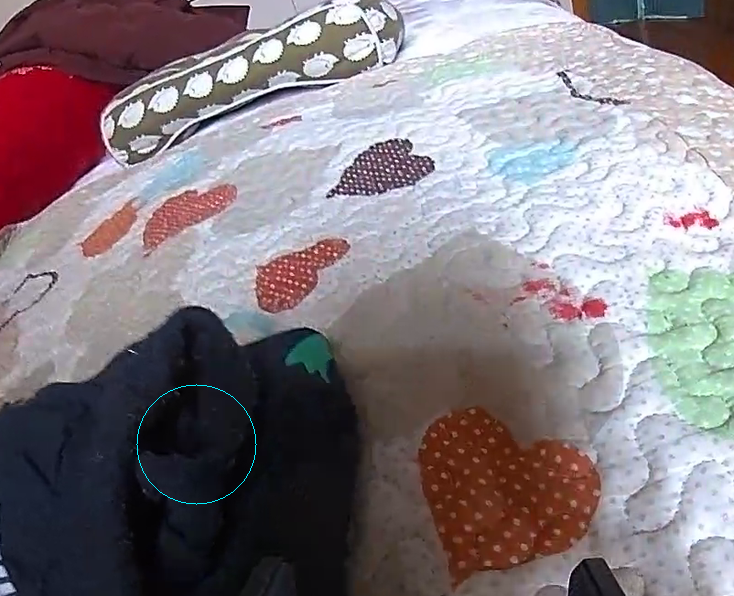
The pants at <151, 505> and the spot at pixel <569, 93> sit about fifteen inches from each other.
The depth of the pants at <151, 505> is five inches.
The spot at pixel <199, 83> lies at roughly twenty-six inches from the camera.
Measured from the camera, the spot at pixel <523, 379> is seven inches away.
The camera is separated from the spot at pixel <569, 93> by fifteen inches.
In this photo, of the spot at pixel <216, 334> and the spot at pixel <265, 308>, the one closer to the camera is the spot at pixel <216, 334>.
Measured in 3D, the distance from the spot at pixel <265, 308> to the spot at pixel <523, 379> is six inches.
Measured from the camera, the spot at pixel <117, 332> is thirteen inches away.
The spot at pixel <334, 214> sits thirteen inches from the camera.
